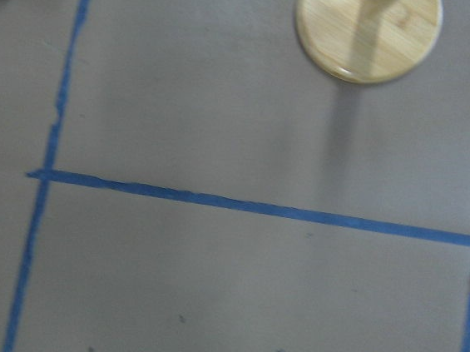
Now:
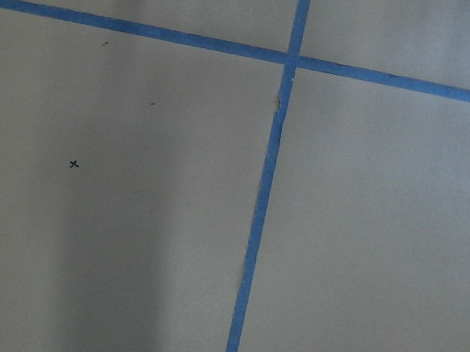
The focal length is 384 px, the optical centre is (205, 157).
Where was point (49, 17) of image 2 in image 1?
[254, 212]
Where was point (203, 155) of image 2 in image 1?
[405, 336]
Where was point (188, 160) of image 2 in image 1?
[391, 342]
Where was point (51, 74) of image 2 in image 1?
[259, 266]
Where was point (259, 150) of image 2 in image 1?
[456, 328]
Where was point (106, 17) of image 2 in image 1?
[307, 210]
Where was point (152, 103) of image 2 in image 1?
[354, 289]
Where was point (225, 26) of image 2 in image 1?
[417, 212]
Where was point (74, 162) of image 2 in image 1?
[283, 351]
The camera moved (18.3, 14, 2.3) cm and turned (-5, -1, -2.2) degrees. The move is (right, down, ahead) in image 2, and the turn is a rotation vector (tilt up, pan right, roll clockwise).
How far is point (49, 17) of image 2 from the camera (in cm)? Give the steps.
Same point in image 1: (254, 212)
Lens distortion: small
Without the rotation = (254, 212) rotated by (5, 1, 2.2) degrees = (259, 180)
Parallax in x = 259 - 49 = 210 px
Pixels from centre = 259 - 205 = 54 px
Depth = (focal length * move right - pixels from centre * move ahead) / parallax = (384 * 18.3 - 54 * 2.3) / 210 = (7027.2 - 124.2) / 210 = 6903 / 210 = 32.9 cm
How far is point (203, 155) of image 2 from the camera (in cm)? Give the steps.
Same point in image 1: (405, 336)
Lens distortion: small
Without the rotation = (405, 336) rotated by (5, 1, 2.2) degrees = (400, 305)
Parallax in x = 400 - 203 = 197 px
Pixels from centre = 400 - 205 = 195 px
Depth = (focal length * move right - pixels from centre * move ahead) / parallax = (384 * 18.3 - 195 * 2.3) / 197 = (7027.2 - 448.5) / 197 = 6578.7 / 197 = 33.4 cm
